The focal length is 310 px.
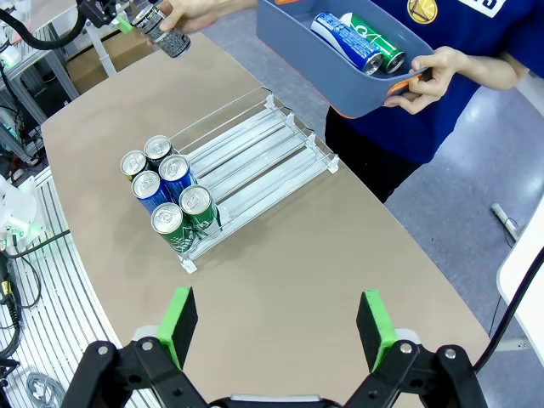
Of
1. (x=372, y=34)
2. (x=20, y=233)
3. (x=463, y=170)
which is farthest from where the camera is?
(x=463, y=170)

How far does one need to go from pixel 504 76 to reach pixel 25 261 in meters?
1.252

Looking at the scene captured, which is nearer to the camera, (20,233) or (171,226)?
(171,226)

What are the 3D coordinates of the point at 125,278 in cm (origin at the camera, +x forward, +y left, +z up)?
(55.5, 29.3, -13.4)

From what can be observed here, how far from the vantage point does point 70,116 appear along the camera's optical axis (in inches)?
28.85

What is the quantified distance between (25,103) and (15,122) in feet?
0.787

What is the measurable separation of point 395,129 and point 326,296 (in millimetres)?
415

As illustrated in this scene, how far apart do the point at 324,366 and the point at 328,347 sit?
3.7 cm

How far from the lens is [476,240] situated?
4.920 feet

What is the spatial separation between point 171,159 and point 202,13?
283mm

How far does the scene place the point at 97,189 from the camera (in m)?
0.634

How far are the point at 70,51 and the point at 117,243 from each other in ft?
6.633

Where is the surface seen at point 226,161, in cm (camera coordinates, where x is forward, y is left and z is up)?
(65.4, 9.9, 10.9)

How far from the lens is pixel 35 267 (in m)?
0.686

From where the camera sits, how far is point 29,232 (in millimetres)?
718

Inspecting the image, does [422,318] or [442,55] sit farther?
[422,318]

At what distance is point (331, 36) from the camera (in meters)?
0.421

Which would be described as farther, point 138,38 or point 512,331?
point 138,38

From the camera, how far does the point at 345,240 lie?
0.586 metres

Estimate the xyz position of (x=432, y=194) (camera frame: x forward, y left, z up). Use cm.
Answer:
(161.0, -93.2, 10.0)

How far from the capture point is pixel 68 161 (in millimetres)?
667

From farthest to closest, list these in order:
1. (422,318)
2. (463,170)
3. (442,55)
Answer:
1. (463,170)
2. (422,318)
3. (442,55)

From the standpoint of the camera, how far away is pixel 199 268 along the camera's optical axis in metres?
0.565
